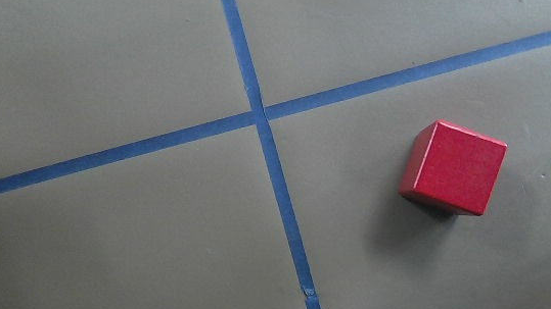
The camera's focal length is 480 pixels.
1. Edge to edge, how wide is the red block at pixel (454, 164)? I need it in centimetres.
about 5.7 cm
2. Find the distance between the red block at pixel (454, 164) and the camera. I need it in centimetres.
about 29.8 cm
